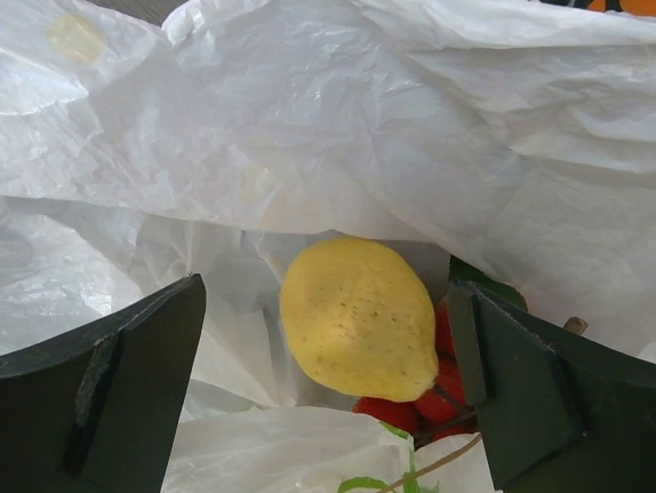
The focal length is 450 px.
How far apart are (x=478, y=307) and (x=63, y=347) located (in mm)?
103

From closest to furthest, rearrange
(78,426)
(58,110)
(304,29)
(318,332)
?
(78,426) → (58,110) → (304,29) → (318,332)

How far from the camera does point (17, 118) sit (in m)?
0.099

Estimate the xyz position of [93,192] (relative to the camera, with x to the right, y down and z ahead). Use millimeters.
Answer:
(-63, -14, 121)

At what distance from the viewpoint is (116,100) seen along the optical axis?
0.106 meters

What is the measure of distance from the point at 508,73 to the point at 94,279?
157mm

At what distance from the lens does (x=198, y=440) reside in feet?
0.438

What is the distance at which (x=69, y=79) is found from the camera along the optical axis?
3.84 inches

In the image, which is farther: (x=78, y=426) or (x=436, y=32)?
(x=436, y=32)

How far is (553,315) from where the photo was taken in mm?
190

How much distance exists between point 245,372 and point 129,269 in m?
0.066

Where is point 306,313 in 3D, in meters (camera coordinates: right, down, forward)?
(-0.008, 0.024, 0.163)

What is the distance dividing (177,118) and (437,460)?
0.158 m

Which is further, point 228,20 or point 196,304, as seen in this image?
point 196,304

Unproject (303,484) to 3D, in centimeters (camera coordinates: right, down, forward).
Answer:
(-0.8, 7.9, 15.0)

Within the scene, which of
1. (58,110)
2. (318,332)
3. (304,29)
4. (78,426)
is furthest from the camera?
(318,332)

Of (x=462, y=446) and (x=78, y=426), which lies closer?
(x=78, y=426)

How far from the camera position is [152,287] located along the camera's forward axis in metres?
0.177

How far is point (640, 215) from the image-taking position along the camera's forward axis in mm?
148

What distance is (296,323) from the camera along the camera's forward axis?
16.5cm

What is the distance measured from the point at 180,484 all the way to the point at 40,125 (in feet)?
0.333

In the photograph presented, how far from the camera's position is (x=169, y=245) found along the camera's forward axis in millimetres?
182

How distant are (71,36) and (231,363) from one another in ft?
0.457
